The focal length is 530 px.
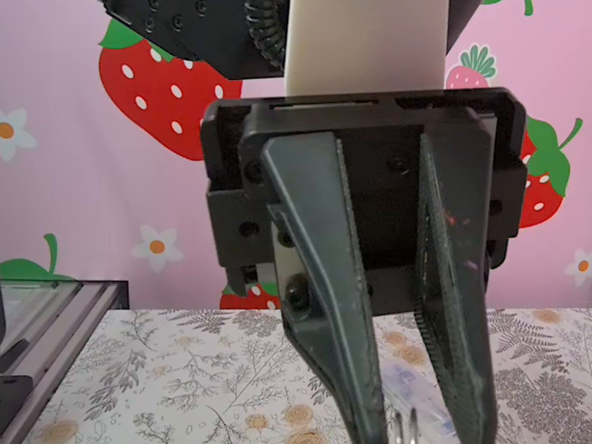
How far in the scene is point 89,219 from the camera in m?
0.77

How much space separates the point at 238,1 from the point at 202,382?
43.6cm

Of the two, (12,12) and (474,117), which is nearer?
(474,117)

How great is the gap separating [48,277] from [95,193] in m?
0.13

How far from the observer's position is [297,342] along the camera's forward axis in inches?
6.36

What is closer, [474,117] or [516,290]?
[474,117]

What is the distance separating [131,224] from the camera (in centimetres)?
76.7

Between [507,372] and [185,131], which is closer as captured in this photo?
[507,372]

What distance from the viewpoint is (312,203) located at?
13.4cm

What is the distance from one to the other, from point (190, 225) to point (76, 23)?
0.26m

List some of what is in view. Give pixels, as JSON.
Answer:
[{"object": "thin wire ring", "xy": [412, 440]}]

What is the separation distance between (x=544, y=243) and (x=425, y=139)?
71.8 cm

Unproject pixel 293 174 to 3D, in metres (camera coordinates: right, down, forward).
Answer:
(0.001, -0.012, 0.140)

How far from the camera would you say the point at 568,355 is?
0.61m

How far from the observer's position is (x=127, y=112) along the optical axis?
0.72 meters

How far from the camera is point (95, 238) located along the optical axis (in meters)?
0.77

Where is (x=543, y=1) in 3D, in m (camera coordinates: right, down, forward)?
(0.343, -0.289, 0.666)

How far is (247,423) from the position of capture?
20.66 inches
